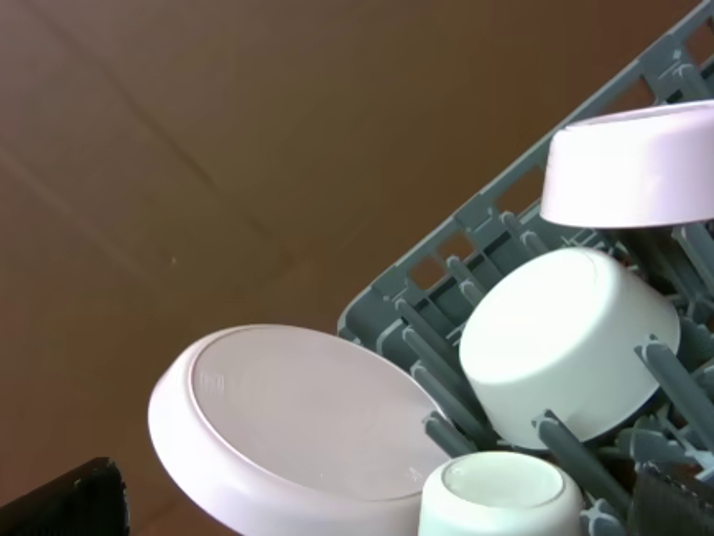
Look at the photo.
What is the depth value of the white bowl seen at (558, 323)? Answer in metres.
Around 0.257 meters.
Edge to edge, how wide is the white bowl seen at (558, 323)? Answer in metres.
roughly 0.105 meters
